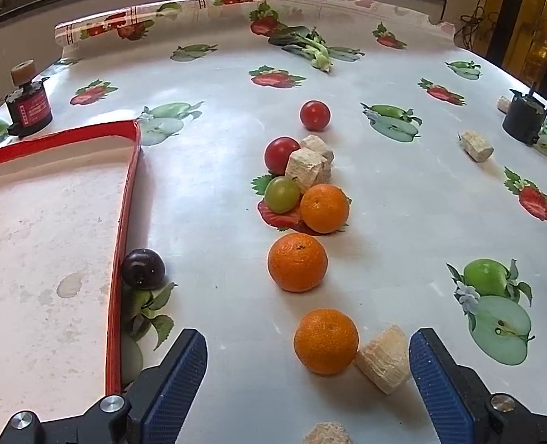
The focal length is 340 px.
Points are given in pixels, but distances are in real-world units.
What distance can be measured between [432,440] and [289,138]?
245 mm

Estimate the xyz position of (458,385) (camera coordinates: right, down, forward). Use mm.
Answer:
(49, 43, 75)

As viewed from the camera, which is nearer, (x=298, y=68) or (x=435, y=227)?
(x=435, y=227)

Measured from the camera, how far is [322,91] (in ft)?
1.407

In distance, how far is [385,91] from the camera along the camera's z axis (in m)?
0.449

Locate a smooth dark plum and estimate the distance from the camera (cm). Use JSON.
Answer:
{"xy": [143, 269], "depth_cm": 20.0}

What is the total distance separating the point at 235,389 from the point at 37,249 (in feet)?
0.628

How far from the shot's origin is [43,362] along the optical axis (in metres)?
0.166

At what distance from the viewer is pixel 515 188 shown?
0.310m

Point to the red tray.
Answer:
[124,190]

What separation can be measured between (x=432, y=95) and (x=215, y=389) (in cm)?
49.2

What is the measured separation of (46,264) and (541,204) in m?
0.474

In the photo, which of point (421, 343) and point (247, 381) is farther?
point (247, 381)

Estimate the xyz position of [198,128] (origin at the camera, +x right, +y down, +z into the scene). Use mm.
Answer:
(-80, -100, 351)

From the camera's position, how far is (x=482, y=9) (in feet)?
3.752

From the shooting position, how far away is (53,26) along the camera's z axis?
107.1cm

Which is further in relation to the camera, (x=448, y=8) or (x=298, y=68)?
(x=448, y=8)

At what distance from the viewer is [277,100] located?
1.310ft

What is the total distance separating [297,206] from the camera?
0.268 metres
